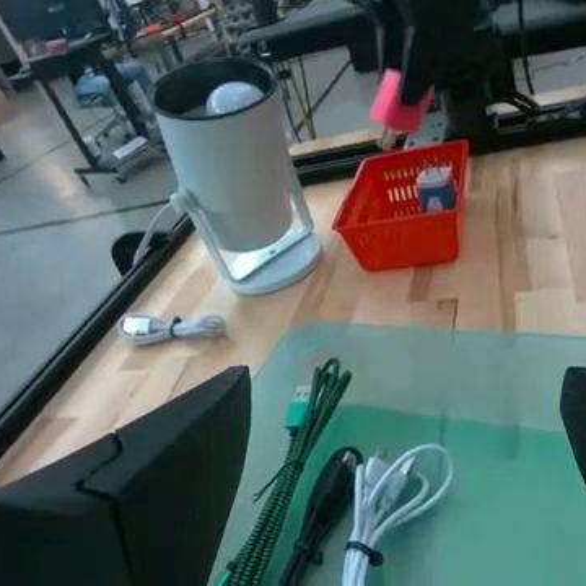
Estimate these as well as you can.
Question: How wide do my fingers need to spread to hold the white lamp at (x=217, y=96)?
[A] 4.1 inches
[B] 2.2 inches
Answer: [A] 4.1 inches

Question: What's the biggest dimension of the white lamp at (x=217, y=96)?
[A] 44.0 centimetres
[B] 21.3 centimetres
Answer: [B] 21.3 centimetres

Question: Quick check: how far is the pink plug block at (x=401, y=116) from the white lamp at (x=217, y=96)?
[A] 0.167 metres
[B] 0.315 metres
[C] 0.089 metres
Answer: [A] 0.167 metres

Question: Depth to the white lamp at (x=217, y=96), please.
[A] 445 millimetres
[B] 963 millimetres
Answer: [A] 445 millimetres

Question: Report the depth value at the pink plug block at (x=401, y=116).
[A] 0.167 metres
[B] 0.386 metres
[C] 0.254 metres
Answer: [B] 0.386 metres

